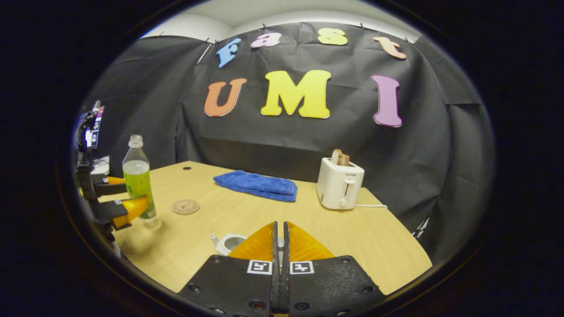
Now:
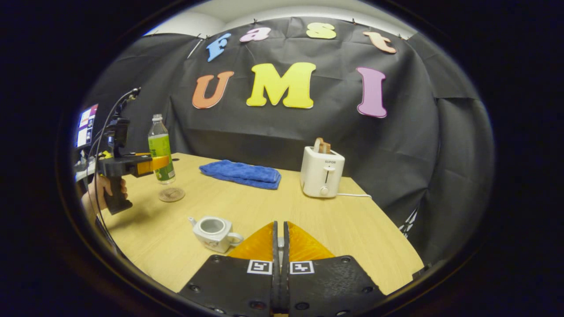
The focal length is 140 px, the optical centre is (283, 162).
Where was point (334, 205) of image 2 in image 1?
[352, 216]
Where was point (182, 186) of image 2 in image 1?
[196, 197]
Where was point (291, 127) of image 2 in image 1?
[307, 138]
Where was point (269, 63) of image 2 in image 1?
[282, 70]
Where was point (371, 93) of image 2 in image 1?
[386, 102]
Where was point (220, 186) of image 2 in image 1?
[237, 198]
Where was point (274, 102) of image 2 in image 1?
[289, 111]
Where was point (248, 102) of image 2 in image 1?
[263, 111]
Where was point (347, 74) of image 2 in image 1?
[362, 82]
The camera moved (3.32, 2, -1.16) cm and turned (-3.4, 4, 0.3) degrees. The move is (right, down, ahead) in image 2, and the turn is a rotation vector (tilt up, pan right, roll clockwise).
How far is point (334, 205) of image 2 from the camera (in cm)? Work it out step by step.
Match in image 1: (352, 216)
Lens distortion: too large to triangulate
Depth ≈ 42.2 cm
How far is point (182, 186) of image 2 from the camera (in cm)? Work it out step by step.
Match in image 1: (196, 197)
Lens distortion: too large to triangulate
Depth ≈ 41.2 cm
